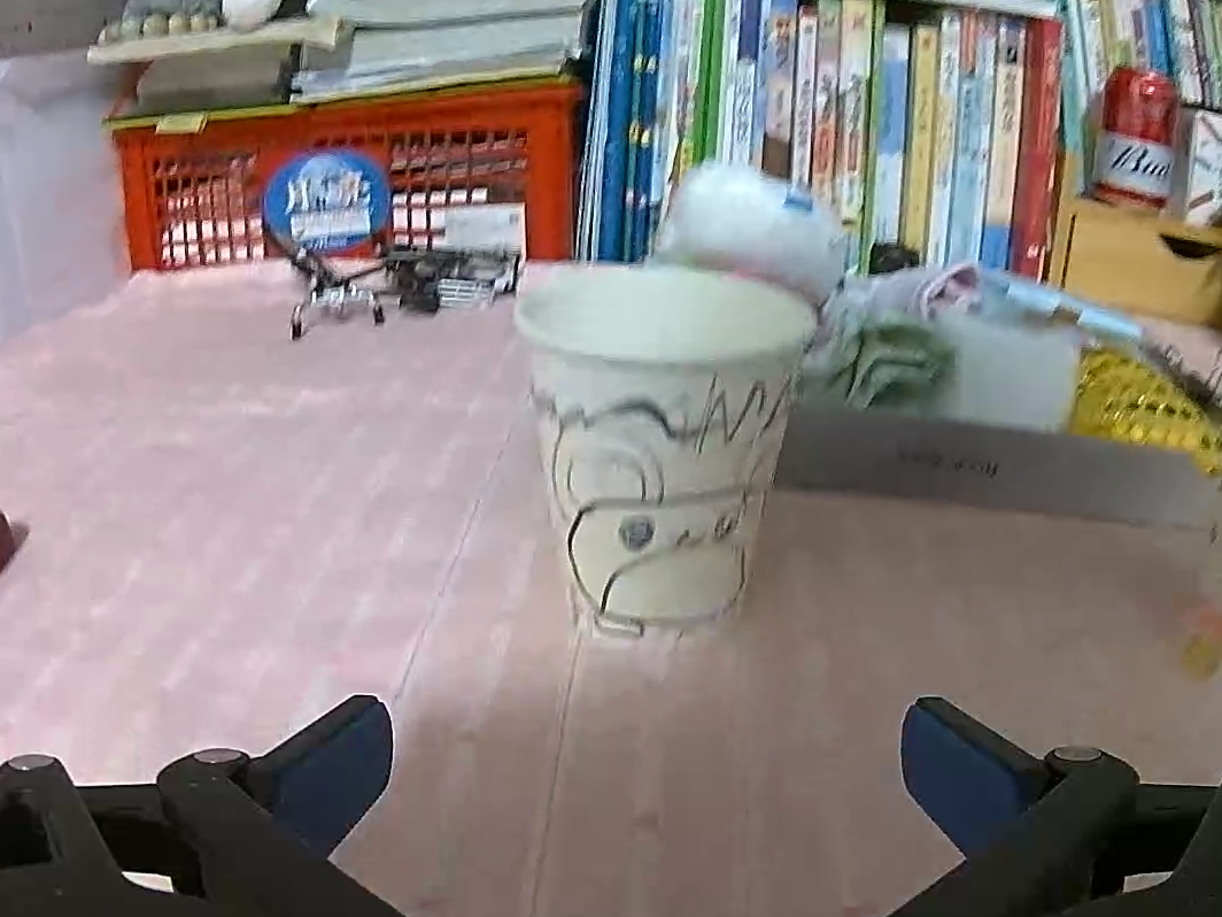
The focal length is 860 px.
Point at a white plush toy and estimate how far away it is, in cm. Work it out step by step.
Pixel: (731, 216)
Edges: (670, 203), (847, 255)
Size in pixels = √((847 − 670)² + (255 − 203)²) = 184 px
Real size ≈ 7.6 cm
Depth = focal length × real size / size in pixels = 860 × 7.6 / 184 = 35.5 cm
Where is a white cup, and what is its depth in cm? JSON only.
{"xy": [660, 372], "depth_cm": 18.5}
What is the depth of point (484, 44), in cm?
51.1
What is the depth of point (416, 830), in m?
0.171
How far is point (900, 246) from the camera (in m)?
0.641
